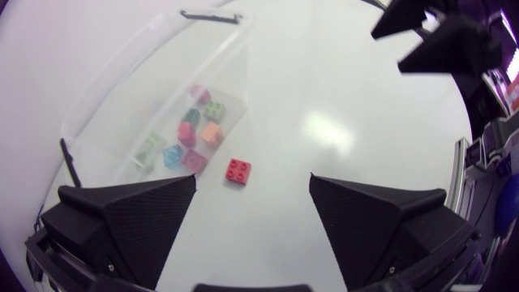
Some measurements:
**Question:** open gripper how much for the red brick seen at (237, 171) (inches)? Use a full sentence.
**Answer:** The real width of the red brick seen at (237, 171) is roughly 1.3 in.

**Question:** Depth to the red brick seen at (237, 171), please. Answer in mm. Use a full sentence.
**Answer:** In this image, the depth of the red brick seen at (237, 171) is roughly 272 mm.

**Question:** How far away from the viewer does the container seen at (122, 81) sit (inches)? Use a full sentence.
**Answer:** Along the camera's viewing axis, the container seen at (122, 81) is 8.9 in out.

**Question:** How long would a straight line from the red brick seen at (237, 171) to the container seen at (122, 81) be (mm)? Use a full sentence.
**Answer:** Between the red brick seen at (237, 171) and the container seen at (122, 81), the distance is 230 mm.

